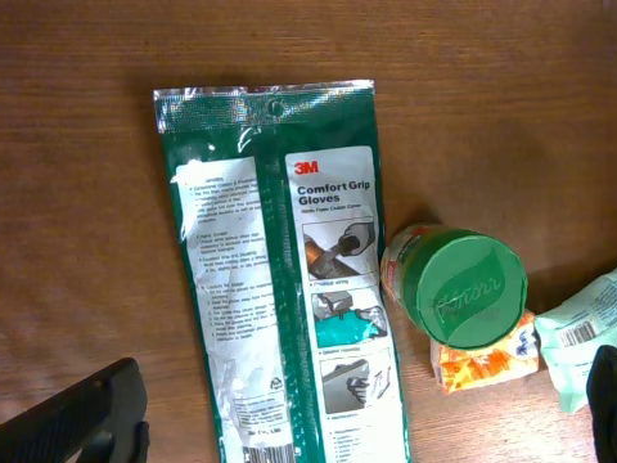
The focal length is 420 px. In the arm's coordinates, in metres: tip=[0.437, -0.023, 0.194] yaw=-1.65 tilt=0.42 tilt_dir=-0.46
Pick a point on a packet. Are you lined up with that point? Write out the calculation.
Packet: at (271, 153)
Spot straight below the gripper: (309, 264)
Error right in the picture ≈ -0.025 m
Error up in the picture ≈ 0.073 m
Picture right, in the arm's axes = (cos(yaw), sin(yaw)) = (cos(-1.65), sin(-1.65)) = (-0.079, -0.997)
Picture up, in the arm's axes = (-sin(yaw), cos(yaw)) = (0.997, -0.079)
Move = error right · picture right + error up · picture up = -0.025 · (-0.079, -0.997) + 0.073 · (0.997, -0.079) = (0.075, 0.019) m
Goal = tip + move = (0.437, -0.023) + (0.075, 0.019) = (0.512, -0.004) m
Distance to move = √(0.075² + 0.019²) = 0.077 m
Lined up (within 0.02 m)? 0.077 ≥ 0.02, so no
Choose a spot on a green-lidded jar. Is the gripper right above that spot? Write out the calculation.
Green-lidded jar: at (454, 277)
Spot straight below the gripper: (309, 264)
Error right in the picture ≈ 0.074 m
Error up in the picture ≈ 0.002 m
Picture right, in the arm's axes = (cos(yaw), sin(yaw)) = (cos(-1.65), sin(-1.65)) = (-0.079, -0.997)
Picture up, in the arm's axes = (-sin(yaw), cos(yaw)) = (0.997, -0.079)
Move = error right · picture right + error up · picture up = 0.074 · (-0.079, -0.997) + 0.002 · (0.997, -0.079) = (-0.004, -0.074) m
Goal = tip + move = (0.437, -0.023) + (-0.004, -0.074) = (0.433, -0.097) m
Distance to move = √((-0.004)² + (-0.074)²) = 0.074 m
Lined up (within 0.02 m)? 0.074 ≥ 0.02, so no
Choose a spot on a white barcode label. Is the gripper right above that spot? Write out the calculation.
White barcode label: at (580, 333)
Spot straight below the gripper: (309, 264)
Error right in the picture ≈ 0.198 m
Error up in the picture ≈ -0.054 m
Picture right, in the arm's axes = (cos(yaw), sin(yaw)) = (cos(-1.65), sin(-1.65)) = (-0.079, -0.997)
Picture up, in the arm's axes = (-sin(yaw), cos(yaw)) = (0.997, -0.079)
Move = error right · picture right + error up · picture up = 0.198 · (-0.079, -0.997) + (-0.054) · (0.997, -0.079) = (-0.069, -0.193) m
Goal = tip + move = (0.437, -0.023) + (-0.069, -0.193) = (0.368, -0.216) m
Distance to move = √((-0.069)² + (-0.193)²) = 0.205 m
Lined up (within 0.02 m)? 0.205 ≥ 0.02, so no
